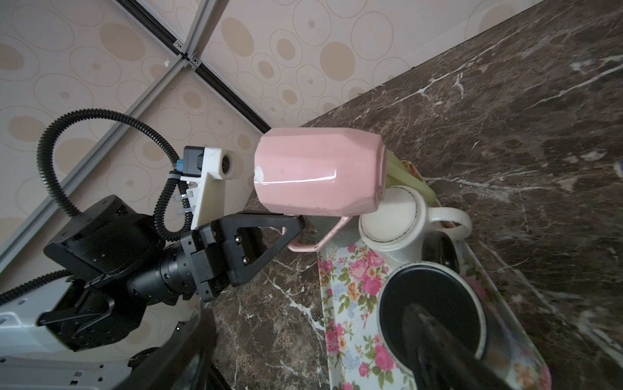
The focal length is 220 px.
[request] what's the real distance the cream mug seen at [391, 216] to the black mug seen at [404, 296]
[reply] Around 8.8 cm.
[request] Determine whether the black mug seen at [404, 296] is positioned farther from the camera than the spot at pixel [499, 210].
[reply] No
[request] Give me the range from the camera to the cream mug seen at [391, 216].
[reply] Roughly 25.0 cm.
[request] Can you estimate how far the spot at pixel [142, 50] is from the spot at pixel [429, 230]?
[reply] Straight line: 92.6 cm.
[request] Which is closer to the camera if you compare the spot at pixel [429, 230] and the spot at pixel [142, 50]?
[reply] The spot at pixel [429, 230] is nearer.
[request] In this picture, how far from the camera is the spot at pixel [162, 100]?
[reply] Estimated at 71.6 cm.
